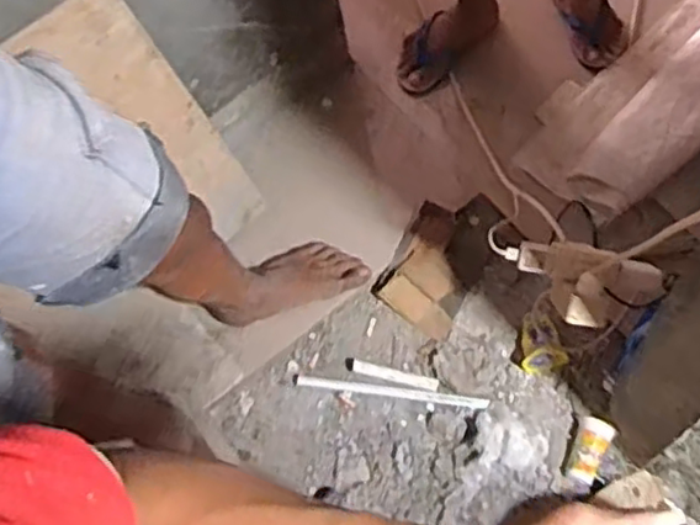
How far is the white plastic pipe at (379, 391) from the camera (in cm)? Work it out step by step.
Endpoints: (292, 379), (488, 404)
True size ≈ 32.8 cm
Apparent size = sqrt((488 - 292)^2 + (404 - 379)^2) = 198 px
Focal length ≈ 810 px
Distance from the camera = focal length * true size / apparent size = 810 * 32.8 / 198 = 134.2 cm
